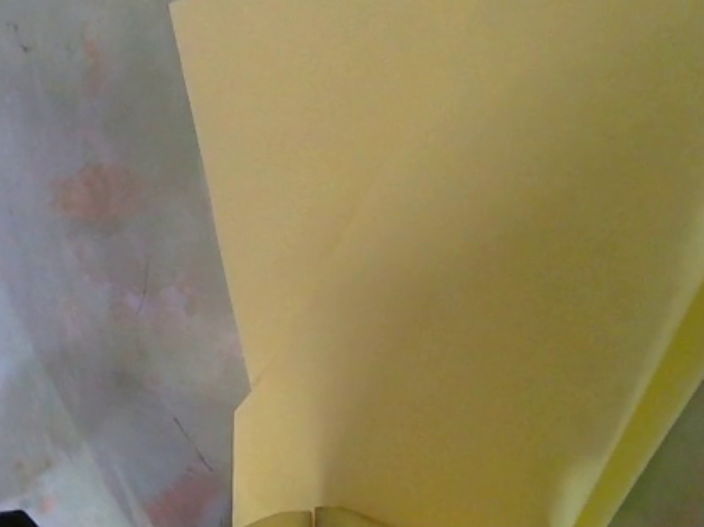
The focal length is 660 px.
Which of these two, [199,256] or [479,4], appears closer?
[479,4]

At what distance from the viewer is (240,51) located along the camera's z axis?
0.315 ft

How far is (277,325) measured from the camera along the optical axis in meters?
0.106

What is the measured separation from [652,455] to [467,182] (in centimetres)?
3.2

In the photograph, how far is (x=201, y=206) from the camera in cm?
12.0

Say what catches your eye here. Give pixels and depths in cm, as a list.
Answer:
- broad creased paper (484, 216): 7.0 cm

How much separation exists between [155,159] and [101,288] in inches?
2.42

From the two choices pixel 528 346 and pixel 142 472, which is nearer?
pixel 528 346

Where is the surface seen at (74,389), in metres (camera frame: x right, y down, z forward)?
(-0.100, 0.046, 0.228)

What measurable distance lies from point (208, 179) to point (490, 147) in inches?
2.35

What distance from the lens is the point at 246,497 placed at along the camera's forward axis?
0.402 feet

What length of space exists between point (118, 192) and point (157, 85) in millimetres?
37

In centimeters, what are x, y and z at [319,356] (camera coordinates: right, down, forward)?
(-0.5, 1.4, 9.6)

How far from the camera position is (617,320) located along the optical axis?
0.205 feet

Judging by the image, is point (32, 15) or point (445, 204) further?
point (32, 15)

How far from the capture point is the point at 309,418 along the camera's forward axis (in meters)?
0.100

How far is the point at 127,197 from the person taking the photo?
14.6cm

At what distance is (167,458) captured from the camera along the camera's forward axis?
0.169 meters
